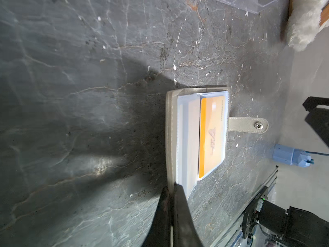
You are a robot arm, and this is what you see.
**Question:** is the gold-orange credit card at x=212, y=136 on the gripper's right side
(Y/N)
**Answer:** Y

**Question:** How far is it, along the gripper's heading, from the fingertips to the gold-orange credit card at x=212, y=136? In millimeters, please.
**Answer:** about 74 mm

